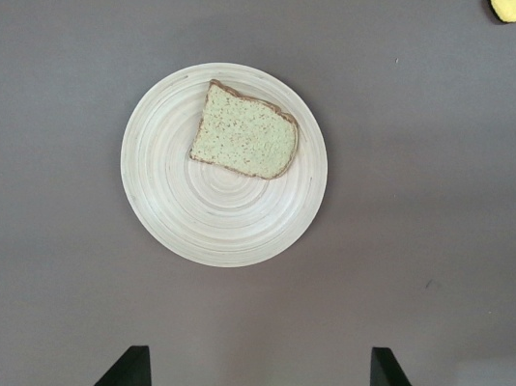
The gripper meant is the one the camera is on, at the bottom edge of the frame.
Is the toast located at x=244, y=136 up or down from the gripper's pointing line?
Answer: up
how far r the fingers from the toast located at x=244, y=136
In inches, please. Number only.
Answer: 16.7
